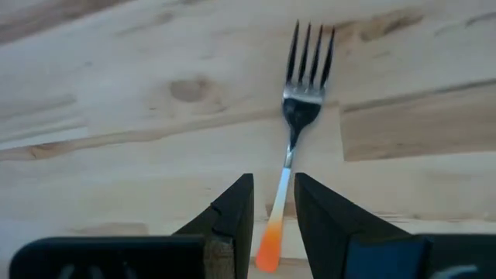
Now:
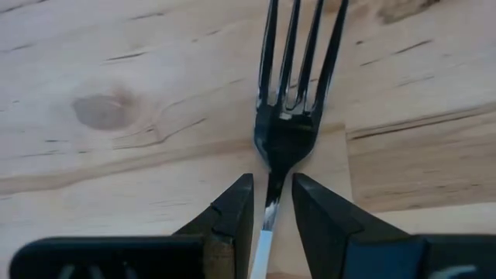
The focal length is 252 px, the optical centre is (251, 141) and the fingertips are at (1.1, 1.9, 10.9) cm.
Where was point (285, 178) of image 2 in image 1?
[299, 133]
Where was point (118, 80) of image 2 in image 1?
[200, 71]
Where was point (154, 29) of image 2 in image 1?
[226, 41]
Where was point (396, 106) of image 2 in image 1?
[371, 91]
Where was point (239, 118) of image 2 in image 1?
[273, 95]
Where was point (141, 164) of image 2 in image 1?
[209, 125]
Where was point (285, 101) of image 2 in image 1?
[302, 86]
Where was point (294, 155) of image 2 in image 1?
[306, 119]
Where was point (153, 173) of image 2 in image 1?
[216, 131]
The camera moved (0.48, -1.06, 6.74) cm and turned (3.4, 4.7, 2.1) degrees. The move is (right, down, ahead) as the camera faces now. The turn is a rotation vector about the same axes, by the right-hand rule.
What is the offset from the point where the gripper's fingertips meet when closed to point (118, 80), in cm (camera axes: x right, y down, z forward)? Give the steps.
Same point in image 1: (200, 71)
Lens distortion: small
Corrected for the turn = (200, 71) rotated by (-3.4, -4.7, -2.1) degrees = (177, 88)
Shift in x = 177 − 118 = 59 px
Pixels from centre = 177 − 251 = -74 px
Depth = (focal length × move right − pixels from centre × move ahead) / shift = (252 × 0.48 − (-74) × 6.74) / 59 = (120.96 − (-498.76)) / 59 = 619.72 / 59 = 10.5 cm
Right of the camera = (x − centre x) × depth / focal length = (118 − 251) × 10.5 / 252 = -5.5 cm
Down from the camera = (y − centre y) × depth / focal length = (80 − 141) × 10.5 / 252 = -2.5 cm
Offset = (right, down, depth) − fingertips = (-5.5, -2.5, 10.5) − (1.1, 1.9, 10.9) = (-6.6, -4.4, -0.4) cm
Between the fingers? no
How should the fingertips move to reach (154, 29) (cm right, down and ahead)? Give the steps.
Same point in image 1: (226, 41)
Lens distortion: small
Corrected for the turn = (226, 41) rotated by (-3.4, -4.7, -2.1) degrees = (202, 58)
Shift in x = 202 − 154 = 48 px
Pixels from centre = 202 − 251 = -49 px
Depth = (focal length × move right − pixels from centre × move ahead) / shift = (252 × 0.48 − (-49) × 6.74) / 48 = (120.96 − (-330.26)) / 48 = 451.22 / 48 = 9.4 cm
Right of the camera = (x − centre x) × depth / focal length = (154 − 251) × 9.4 / 252 = -3.6 cm
Down from the camera = (y − centre y) × depth / focal length = (29 − 141) × 9.4 / 252 = -4.2 cm
Offset = (right, down, depth) − fingertips = (-3.6, -4.2, 9.4) − (1.1, 1.9, 10.9) = (-4.7, -6.1, -1.5) cm
Between the fingers? no
